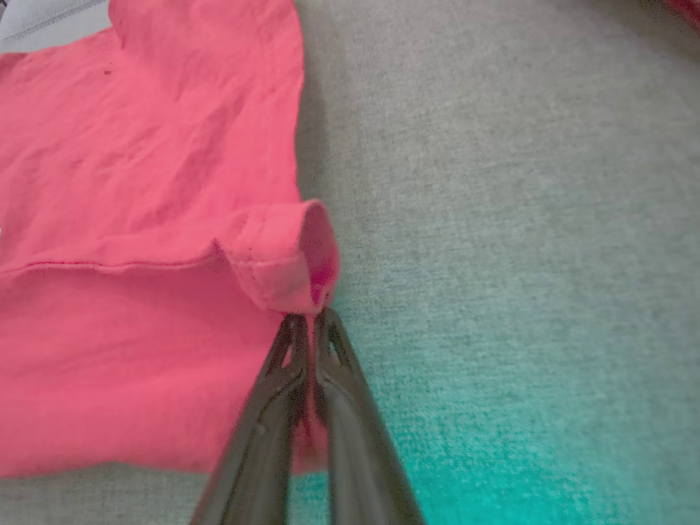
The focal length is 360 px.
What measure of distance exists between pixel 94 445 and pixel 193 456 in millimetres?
31

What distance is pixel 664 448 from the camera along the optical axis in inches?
3.31

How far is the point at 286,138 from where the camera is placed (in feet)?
0.38

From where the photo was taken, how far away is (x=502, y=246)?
0.356 ft

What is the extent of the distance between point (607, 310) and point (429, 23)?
0.13 meters

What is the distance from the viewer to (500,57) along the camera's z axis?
144mm

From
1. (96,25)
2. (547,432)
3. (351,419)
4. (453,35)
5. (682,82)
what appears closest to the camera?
(351,419)

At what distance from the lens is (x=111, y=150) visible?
146mm

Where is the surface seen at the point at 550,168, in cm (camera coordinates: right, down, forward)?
(6.0, -2.8, 11.8)

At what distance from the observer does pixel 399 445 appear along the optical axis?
0.09 m

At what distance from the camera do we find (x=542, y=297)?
101mm

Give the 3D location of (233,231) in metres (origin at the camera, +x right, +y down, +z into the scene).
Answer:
(-0.028, -0.008, 0.086)

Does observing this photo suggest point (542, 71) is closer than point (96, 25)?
Yes

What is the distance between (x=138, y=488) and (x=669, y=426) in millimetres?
136

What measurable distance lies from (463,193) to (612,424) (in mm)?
72

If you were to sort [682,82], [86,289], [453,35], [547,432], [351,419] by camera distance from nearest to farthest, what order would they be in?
[351,419] → [547,432] → [86,289] → [682,82] → [453,35]

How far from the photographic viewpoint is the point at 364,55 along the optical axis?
15.6 centimetres

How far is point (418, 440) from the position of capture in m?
0.09

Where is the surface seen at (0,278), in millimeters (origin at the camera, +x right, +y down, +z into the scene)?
(-123, 5, 111)

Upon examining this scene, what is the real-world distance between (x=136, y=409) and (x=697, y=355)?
0.14 m

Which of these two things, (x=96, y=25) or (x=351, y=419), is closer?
(x=351, y=419)

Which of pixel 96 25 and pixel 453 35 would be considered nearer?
pixel 453 35

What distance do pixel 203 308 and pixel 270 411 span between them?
46mm
